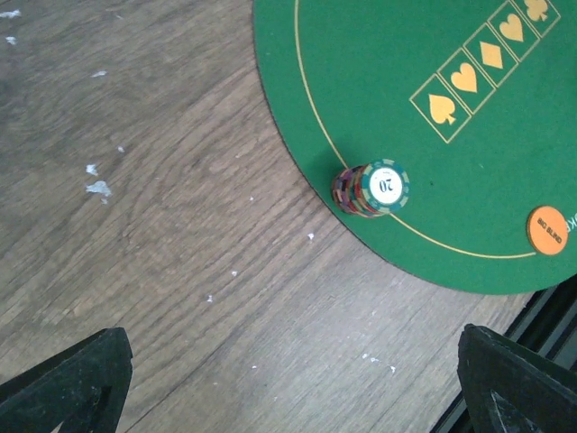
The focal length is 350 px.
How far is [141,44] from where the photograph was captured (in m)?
0.273

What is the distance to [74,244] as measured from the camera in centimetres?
24.6

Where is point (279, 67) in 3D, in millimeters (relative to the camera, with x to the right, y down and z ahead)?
(-10, -129, 298)

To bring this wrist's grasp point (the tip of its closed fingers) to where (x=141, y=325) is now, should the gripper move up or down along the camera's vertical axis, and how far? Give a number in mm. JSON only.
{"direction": "down", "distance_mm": 41}

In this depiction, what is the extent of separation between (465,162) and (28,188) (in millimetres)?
364

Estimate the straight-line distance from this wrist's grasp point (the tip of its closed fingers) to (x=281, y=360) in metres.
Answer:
0.196

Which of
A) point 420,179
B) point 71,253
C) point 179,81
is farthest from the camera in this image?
point 420,179

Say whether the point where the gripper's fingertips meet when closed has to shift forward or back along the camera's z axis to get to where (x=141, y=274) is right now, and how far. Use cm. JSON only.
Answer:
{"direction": "forward", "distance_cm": 16.1}

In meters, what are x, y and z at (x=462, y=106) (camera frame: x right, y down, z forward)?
(0.166, -0.110, 0.342)

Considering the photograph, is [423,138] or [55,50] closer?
[55,50]

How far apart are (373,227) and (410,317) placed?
8.5 cm

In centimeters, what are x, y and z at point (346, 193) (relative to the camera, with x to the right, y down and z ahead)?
(4.2, -2.0, 27.5)

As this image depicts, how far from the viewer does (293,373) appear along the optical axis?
277 millimetres

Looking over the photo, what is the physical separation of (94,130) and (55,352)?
158mm

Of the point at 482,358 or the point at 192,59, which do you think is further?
the point at 192,59

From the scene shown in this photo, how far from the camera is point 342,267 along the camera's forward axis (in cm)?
29.6

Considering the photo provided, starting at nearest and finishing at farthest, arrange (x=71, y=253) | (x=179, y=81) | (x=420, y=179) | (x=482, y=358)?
(x=482, y=358) < (x=71, y=253) < (x=179, y=81) < (x=420, y=179)

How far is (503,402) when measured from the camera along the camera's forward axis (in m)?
0.080

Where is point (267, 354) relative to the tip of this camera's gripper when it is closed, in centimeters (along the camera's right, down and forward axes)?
(-2.0, 7.0, 17.8)

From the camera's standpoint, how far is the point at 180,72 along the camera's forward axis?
10.95 inches

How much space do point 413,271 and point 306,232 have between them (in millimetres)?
103

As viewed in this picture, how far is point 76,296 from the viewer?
24.3cm

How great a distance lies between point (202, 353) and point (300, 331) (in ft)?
0.252

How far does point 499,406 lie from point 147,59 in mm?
302

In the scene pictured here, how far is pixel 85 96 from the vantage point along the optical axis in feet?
0.847

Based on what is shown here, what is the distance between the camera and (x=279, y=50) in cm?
29.9

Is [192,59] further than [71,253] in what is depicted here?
Yes
